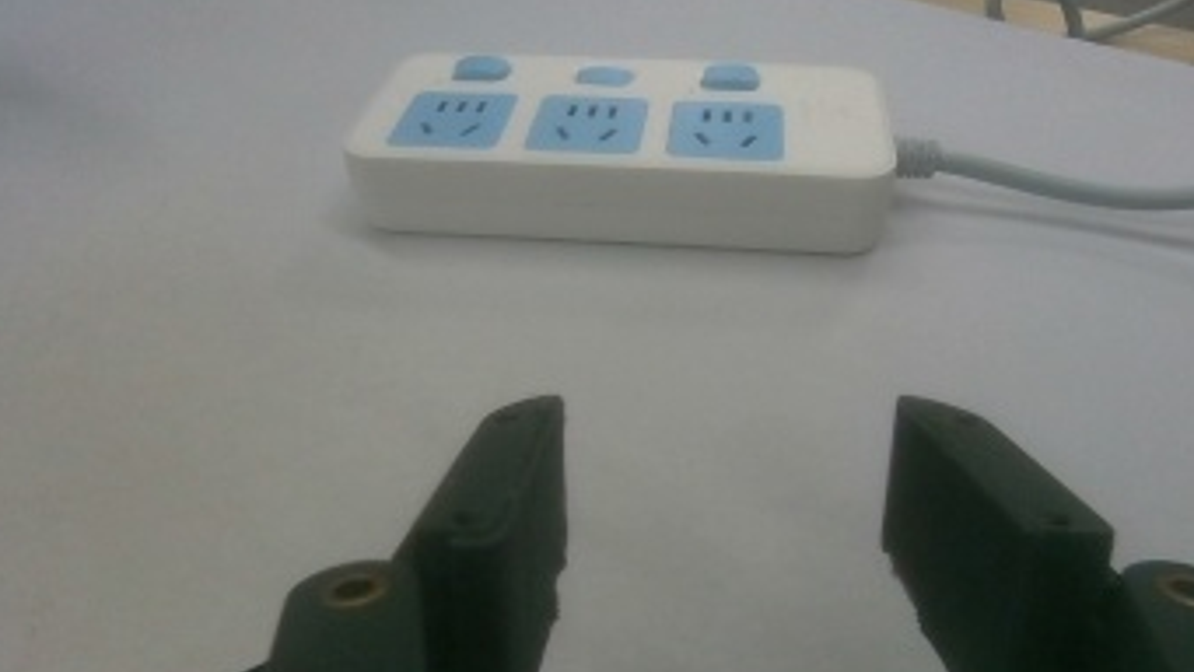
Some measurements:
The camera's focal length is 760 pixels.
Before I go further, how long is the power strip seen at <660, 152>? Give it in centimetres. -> 16
